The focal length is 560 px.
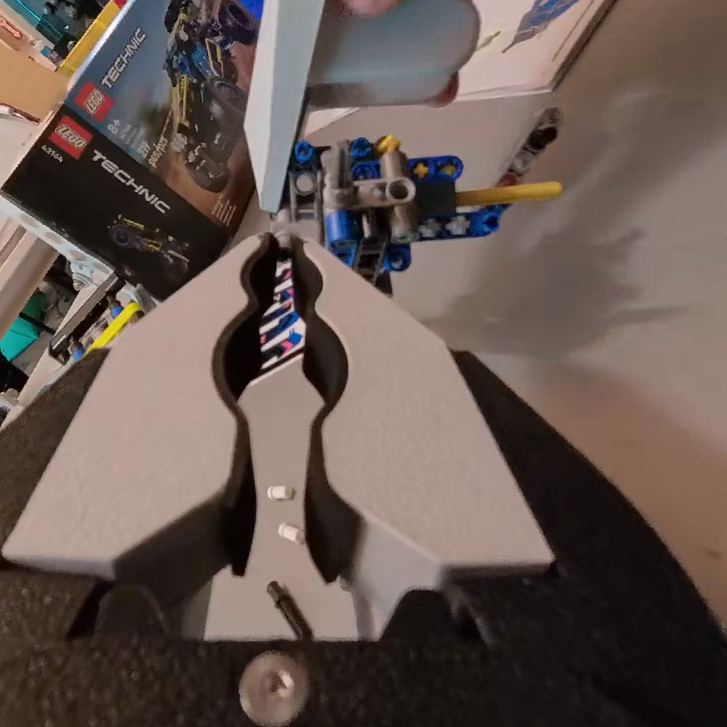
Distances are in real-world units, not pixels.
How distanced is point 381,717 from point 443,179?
13.4cm

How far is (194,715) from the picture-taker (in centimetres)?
5.0

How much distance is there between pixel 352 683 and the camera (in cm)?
5.4

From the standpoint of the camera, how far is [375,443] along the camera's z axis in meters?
0.08

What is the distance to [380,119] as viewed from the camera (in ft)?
1.11

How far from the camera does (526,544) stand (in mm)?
73

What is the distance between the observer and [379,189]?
14.4 cm

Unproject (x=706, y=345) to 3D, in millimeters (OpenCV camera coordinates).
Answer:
(87, -7, 163)

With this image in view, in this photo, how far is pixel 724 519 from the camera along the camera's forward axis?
5.63 inches

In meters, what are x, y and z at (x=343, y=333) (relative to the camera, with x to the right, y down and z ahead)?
(-0.004, -0.006, 0.100)

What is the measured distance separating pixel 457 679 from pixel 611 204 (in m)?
0.18

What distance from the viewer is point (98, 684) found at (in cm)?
5.1

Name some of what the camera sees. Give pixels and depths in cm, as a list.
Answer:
- small blue-and-yellow subassembly [388, 196]: 14.4 cm
- sticker [280, 330]: 29.1 cm
